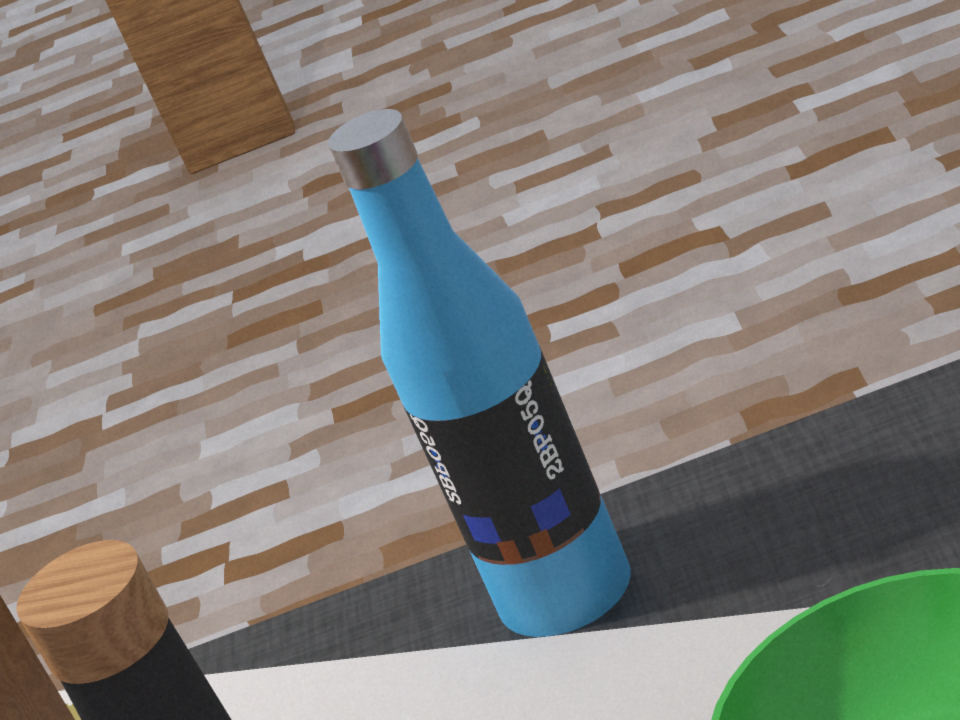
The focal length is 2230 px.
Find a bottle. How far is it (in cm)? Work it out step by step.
Location: (480, 397)
Edges: (401, 401), (537, 342)
Size in pixels = √((537 − 401)² + (401 − 342)²) = 148 px
True size ≈ 5.9 cm
Distance = focal length × true size ÷ size in pixels = 2230 × 5.9 ÷ 148 = 88.9 cm
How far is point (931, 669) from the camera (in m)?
0.82
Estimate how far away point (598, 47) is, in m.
3.42
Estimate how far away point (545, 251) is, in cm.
293.8
